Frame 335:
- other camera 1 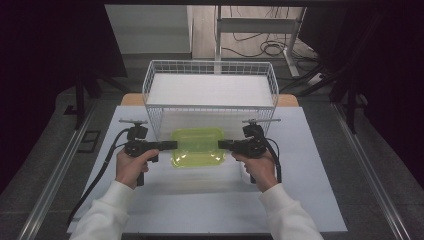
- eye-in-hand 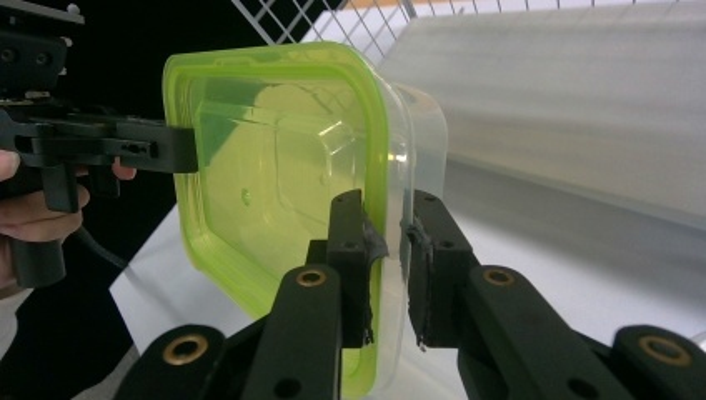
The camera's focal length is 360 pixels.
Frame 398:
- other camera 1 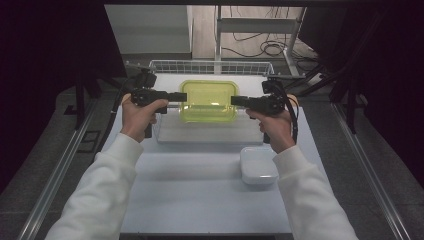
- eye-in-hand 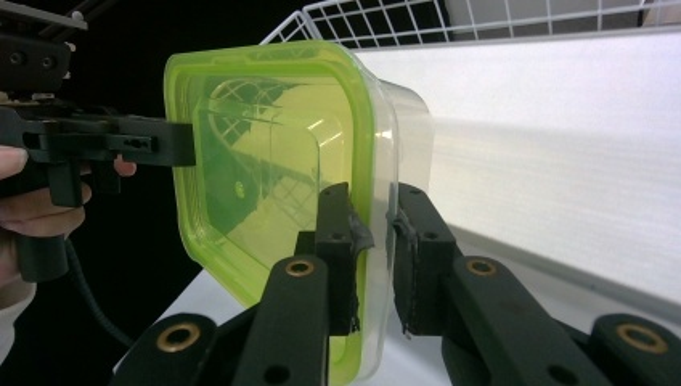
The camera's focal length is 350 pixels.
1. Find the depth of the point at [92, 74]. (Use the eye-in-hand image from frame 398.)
93.9cm.
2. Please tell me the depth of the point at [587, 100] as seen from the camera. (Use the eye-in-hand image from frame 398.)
17.9cm.
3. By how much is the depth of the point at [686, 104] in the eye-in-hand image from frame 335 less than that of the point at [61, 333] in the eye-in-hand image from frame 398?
81.7cm.
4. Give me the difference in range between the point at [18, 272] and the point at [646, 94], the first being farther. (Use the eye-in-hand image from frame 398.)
7.1cm.
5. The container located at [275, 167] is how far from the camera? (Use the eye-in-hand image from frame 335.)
18.2cm.
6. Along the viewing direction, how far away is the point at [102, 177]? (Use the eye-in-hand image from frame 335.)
23.5cm.
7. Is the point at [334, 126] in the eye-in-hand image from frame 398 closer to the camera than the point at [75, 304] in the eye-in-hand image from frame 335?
Yep.
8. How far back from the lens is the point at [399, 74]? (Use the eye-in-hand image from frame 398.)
28.2cm.
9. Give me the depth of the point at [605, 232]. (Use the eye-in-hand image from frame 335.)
21.3cm.
